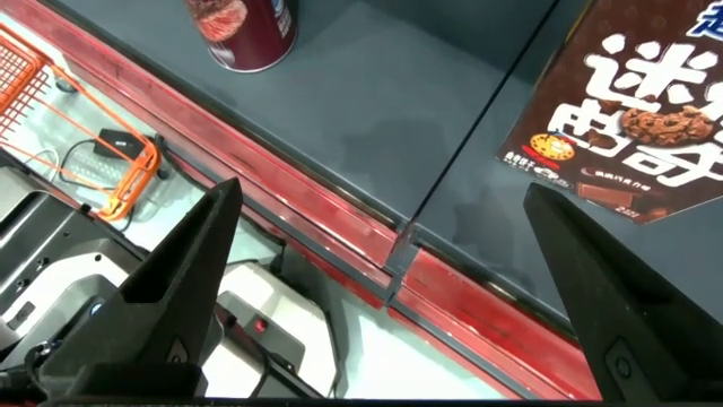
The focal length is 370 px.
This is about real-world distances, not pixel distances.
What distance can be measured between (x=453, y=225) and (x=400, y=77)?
0.108 m

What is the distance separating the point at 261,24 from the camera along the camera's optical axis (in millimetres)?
231

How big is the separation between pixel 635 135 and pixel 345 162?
156 millimetres

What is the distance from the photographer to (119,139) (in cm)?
125.2

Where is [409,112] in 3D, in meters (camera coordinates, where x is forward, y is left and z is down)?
(0.249, -0.033, -0.061)

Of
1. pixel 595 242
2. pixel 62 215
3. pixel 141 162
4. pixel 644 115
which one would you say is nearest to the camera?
pixel 595 242

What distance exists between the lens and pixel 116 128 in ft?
4.153

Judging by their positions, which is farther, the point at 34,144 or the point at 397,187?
the point at 34,144

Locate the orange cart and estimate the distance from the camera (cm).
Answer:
(27,68), 104.1 cm

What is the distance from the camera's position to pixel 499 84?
0.819 ft

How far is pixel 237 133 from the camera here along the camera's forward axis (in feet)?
0.834

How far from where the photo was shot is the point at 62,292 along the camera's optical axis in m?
0.348

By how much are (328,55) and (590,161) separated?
18.0cm

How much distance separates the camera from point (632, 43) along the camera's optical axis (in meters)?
0.140

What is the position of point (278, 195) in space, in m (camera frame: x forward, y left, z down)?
(0.276, 0.061, -0.006)

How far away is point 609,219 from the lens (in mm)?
225

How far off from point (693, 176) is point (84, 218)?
500 mm

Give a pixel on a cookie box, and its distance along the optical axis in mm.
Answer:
[633,124], 169 mm

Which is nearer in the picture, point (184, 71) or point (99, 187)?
point (184, 71)
